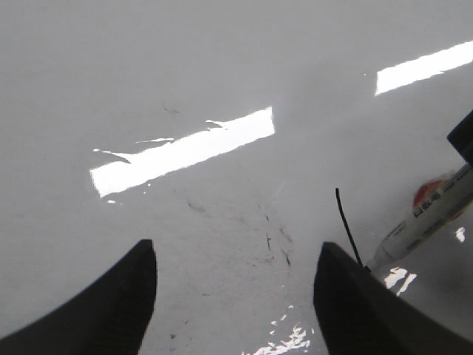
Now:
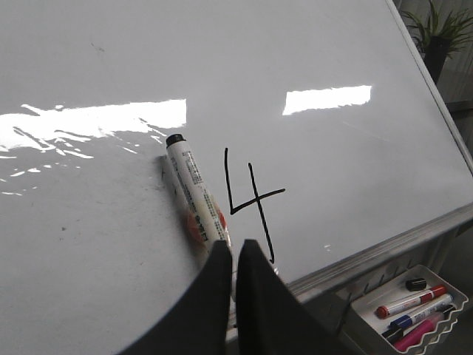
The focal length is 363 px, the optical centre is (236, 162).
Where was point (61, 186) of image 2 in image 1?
[161, 284]
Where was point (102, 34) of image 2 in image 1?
[173, 93]
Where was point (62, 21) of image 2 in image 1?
[131, 92]
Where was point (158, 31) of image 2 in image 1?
[231, 70]
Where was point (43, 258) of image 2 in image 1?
out of view
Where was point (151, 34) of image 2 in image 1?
[224, 76]
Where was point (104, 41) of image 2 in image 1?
[177, 101]
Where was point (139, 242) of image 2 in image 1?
[259, 336]
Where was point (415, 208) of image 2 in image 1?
out of view
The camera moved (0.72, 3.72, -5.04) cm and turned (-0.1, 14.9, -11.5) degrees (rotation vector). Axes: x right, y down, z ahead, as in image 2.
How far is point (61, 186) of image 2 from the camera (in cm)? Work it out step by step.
In image 1: (161, 284)
Lens distortion: small
Corrected for the turn = (161, 284) rotated by (0.1, -14.9, 11.5) degrees = (29, 267)
Parallax in y = 267 - 186 = 81 px
Pixels from centre = 267 - 162 = 105 px
Depth = (focal length × move down - pixels from centre × move ahead) / parallax = (363 × 3.72 - 105 × (-5.04)) / 81 = (1350.36 - (-529.2)) / 81 = 1879.56 / 81 = 23.2 cm
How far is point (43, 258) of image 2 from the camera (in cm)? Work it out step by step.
In image 1: out of view, so can't triangulate
Depth ≈ 21.8 cm
